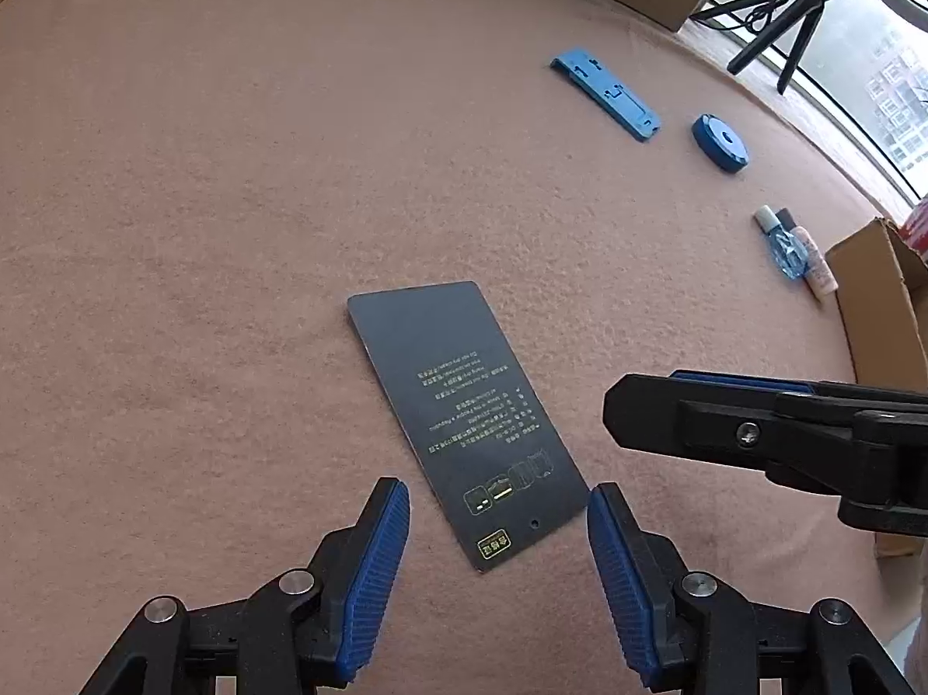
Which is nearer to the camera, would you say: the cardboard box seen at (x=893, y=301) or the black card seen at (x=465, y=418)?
Going with the black card.
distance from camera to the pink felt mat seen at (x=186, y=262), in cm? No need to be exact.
Maybe 14cm.
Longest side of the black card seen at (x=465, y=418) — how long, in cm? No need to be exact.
It comes to about 10cm.
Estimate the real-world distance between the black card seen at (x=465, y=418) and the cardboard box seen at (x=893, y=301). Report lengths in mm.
Just about 321mm.
